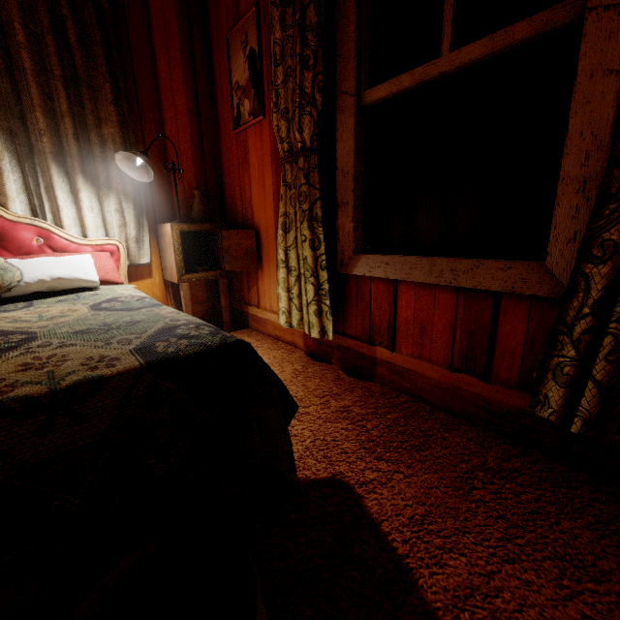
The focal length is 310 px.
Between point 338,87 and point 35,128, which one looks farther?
point 35,128

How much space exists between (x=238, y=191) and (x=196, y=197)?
0.35 m

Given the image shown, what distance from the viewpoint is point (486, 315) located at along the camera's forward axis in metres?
1.23

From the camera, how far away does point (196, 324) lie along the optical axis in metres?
1.10

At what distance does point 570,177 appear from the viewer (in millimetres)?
950

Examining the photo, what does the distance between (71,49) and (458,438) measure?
10.1 feet

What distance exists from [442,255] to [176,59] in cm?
255

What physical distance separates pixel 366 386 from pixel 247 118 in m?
2.01

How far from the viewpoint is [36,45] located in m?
1.84

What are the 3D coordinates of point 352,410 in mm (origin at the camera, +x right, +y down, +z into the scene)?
(201, 479, 1479)

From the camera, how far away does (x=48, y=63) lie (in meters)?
1.87

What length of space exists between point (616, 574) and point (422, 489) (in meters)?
0.46

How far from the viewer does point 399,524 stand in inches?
35.5

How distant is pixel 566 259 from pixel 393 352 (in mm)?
825

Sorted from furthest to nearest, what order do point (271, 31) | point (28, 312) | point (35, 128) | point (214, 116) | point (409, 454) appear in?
point (214, 116) → point (35, 128) → point (271, 31) → point (28, 312) → point (409, 454)

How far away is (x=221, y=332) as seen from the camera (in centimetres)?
101

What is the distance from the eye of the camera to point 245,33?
2.06m

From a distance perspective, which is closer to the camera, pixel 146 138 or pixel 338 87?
pixel 338 87

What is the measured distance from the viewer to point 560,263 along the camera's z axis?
1.00 m

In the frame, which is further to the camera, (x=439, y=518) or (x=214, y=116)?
(x=214, y=116)

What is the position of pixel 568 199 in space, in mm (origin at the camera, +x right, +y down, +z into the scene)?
(800, -344, 961)

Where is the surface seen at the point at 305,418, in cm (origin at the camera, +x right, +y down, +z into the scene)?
(-2, 50, 142)

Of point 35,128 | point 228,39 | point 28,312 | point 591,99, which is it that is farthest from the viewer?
point 228,39
